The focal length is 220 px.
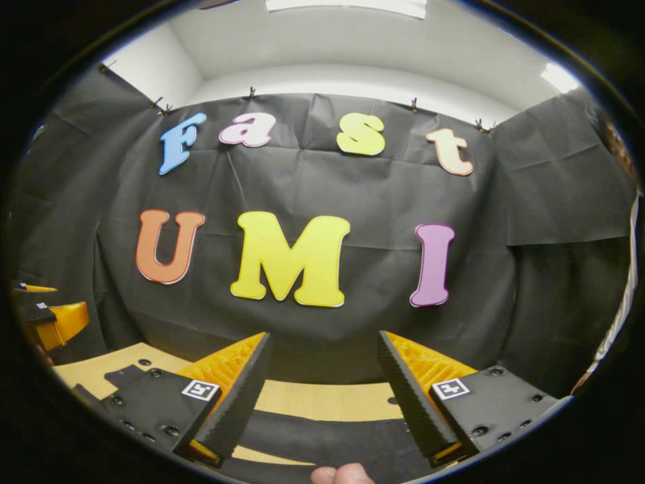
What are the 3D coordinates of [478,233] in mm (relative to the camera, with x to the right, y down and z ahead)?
(600, -41, 671)

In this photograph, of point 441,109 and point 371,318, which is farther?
point 441,109

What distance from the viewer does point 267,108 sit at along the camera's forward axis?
29.27 inches

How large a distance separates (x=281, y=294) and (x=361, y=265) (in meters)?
0.256

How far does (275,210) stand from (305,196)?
0.351 feet

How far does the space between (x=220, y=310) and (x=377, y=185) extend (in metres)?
0.687

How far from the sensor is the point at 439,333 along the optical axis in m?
0.612

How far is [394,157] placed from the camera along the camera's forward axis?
2.366 ft

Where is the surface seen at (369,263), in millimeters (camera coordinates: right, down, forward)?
(140, 74, 629)

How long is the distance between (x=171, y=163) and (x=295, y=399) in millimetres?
1043

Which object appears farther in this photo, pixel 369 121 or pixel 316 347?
pixel 369 121

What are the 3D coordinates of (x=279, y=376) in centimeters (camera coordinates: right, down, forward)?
(-14.6, 51.5, 58.5)

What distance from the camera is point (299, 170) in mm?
683

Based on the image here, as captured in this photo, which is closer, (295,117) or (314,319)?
(314,319)

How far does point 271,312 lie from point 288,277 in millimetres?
132

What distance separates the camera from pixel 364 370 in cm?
59.1

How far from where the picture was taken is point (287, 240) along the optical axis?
635 mm

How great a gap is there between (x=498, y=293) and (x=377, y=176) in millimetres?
714

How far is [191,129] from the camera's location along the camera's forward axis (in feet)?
2.204

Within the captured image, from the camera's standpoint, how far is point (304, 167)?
68.6 cm

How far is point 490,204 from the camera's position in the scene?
69.1 centimetres
